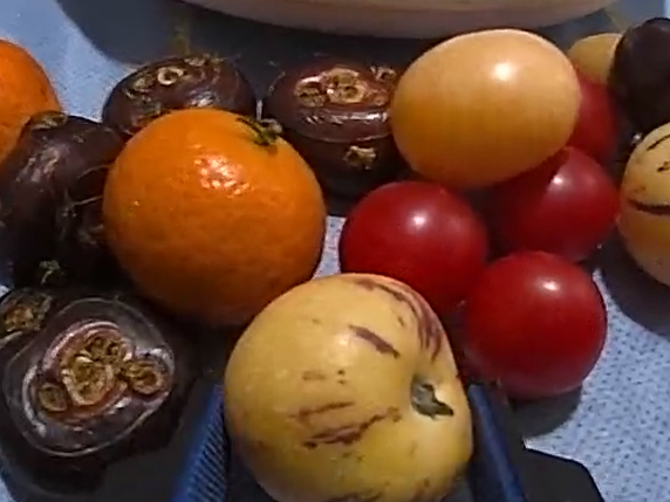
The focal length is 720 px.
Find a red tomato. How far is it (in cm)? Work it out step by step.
Position in the image: (533, 309)
Opposite edges: (534, 252), (534, 398)
Apparent span = 398 − 252 = 146 px
True span ≈ 2.8 cm
Distance from the camera = focal length × true span ÷ apparent span = 720 × 2.8 ÷ 146 = 13.8 cm
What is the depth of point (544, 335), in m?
0.13
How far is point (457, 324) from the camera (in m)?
0.14
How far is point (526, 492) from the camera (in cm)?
8.7
